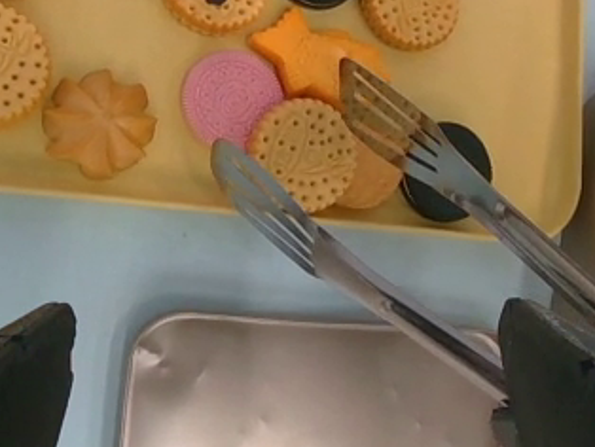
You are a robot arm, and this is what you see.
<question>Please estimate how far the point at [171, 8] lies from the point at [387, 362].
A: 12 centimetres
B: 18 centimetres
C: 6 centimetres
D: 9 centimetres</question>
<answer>B</answer>
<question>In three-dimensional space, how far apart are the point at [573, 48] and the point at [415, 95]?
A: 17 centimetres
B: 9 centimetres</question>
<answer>B</answer>
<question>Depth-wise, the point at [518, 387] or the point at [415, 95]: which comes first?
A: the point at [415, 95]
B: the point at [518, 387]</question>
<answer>B</answer>
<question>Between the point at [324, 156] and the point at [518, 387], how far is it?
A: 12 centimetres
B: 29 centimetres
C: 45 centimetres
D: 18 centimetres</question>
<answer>D</answer>
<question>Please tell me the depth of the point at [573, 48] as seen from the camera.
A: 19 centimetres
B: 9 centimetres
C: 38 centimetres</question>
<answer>C</answer>
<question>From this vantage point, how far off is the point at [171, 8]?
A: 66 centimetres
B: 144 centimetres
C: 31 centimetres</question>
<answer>C</answer>
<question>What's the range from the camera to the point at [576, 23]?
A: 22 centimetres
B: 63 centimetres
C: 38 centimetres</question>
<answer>C</answer>
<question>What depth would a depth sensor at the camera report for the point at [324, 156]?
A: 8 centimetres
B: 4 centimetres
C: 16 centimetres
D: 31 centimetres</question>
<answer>D</answer>
